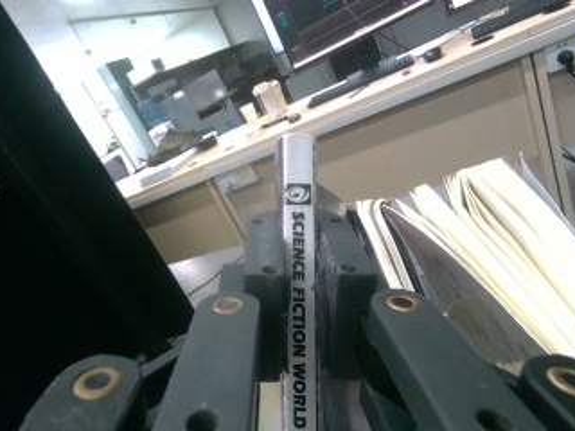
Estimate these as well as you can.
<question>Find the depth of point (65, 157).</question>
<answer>134 cm</answer>
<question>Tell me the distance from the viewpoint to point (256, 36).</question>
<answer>423 cm</answer>
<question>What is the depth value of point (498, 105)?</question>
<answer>132 cm</answer>
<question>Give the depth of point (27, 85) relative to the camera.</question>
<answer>125 cm</answer>
